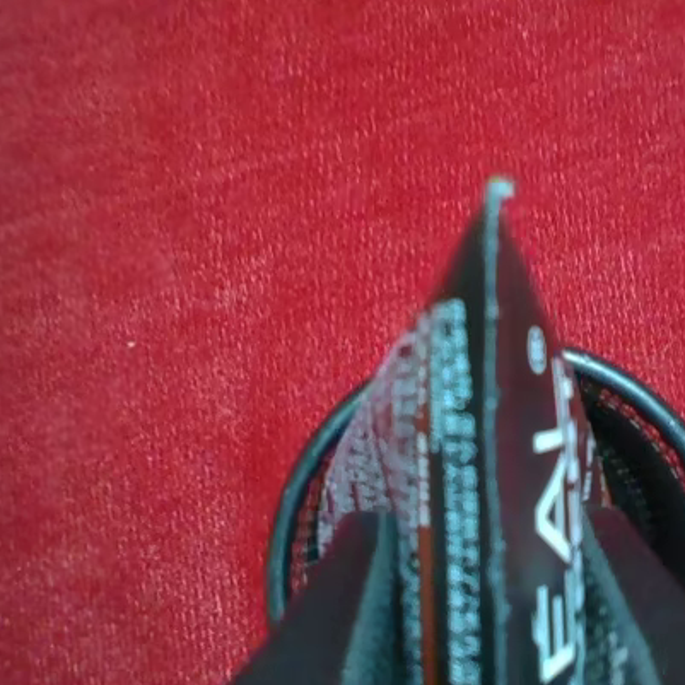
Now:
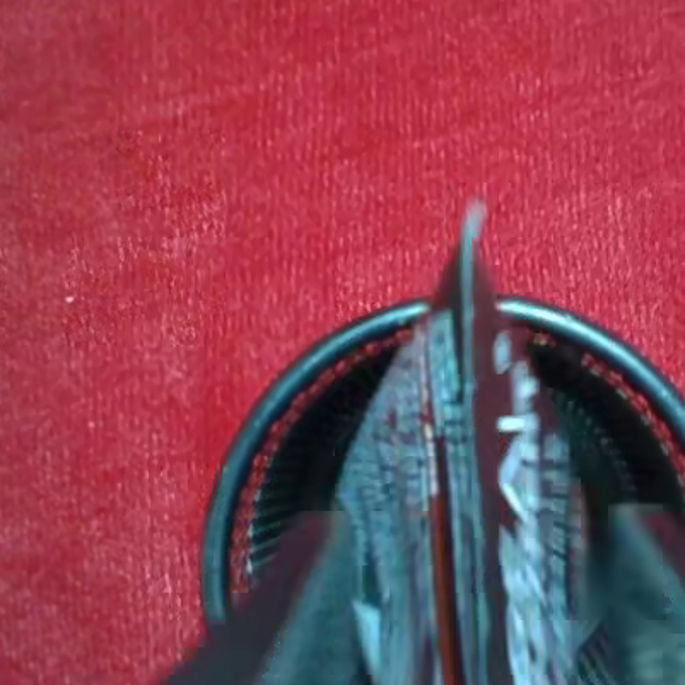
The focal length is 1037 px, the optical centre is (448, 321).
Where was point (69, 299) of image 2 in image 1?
[130, 344]
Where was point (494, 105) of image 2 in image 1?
[515, 167]
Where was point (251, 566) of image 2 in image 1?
[306, 576]
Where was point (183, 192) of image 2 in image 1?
[233, 247]
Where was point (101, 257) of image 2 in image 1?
[159, 306]
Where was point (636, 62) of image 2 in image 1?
[644, 129]
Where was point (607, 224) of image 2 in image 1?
[620, 274]
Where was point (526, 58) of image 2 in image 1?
[544, 127]
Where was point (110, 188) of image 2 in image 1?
[167, 245]
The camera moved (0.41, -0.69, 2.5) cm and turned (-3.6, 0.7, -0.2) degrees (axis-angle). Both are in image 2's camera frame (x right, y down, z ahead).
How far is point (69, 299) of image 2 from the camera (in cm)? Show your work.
In image 1: (130, 344)
Lens distortion: small
With the camera's turn undone = (130, 344) rotated by (3.6, -0.7, 0.2) degrees = (116, 278)
Parallax in x = 116 − 69 = 47 px
Pixels from centre = 116 − 448 = -332 px
Depth = (focal length × move right − pixels from centre × move ahead) ÷ parallax = (1037 × 0.41 − (-332) × 2.5) ÷ 47 = (425.17 − (-830)) ÷ 47 = 1255.17 ÷ 47 = 26.7 cm
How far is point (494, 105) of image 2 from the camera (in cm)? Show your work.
In image 1: (515, 167)
Lens distortion: small
With the camera's turn undone = (515, 167) rotated by (3.6, -0.7, 0.2) degrees = (504, 100)
Parallax in x = 504 − 494 = 10 px
Pixels from centre = 504 − 448 = 56 px
Depth = (focal length × move right − pixels from centre × move ahead) ÷ parallax = (1037 × 0.41 − 56 × 2.5) ÷ 10 = (425.17 − 140) ÷ 10 = 285.17 ÷ 10 = 28.5 cm
